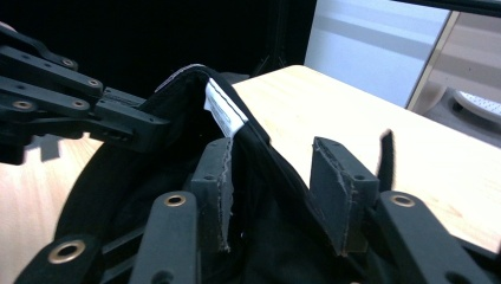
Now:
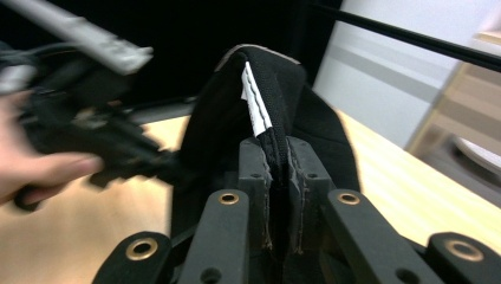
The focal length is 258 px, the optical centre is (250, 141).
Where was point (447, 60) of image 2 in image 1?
[436, 13]
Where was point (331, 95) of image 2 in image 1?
[323, 66]
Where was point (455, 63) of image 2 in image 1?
[446, 15]
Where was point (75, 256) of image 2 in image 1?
hidden
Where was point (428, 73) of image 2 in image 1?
[418, 30]
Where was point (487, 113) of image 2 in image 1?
[482, 61]
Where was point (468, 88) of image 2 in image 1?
[461, 38]
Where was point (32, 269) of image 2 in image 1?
hidden
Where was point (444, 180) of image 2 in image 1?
[443, 130]
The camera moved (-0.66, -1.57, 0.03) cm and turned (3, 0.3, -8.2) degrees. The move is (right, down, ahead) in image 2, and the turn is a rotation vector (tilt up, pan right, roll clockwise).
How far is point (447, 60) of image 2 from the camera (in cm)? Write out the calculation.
In image 1: (436, 13)
Lens distortion: small
With the camera's turn undone = (436, 13) rotated by (-3, -0.3, 8.2) degrees = (445, 57)
Parallax in y = 57 - 60 = -3 px, too small to triangulate
Estimated depth ~ 109.6 cm
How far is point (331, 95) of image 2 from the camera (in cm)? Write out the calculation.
In image 1: (323, 66)
Lens distortion: small
With the camera's turn undone = (323, 66) rotated by (-3, -0.3, 8.2) degrees = (329, 91)
Parallax in y = 91 - 95 = -4 px, too small to triangulate
Estimated depth ~ 156.6 cm
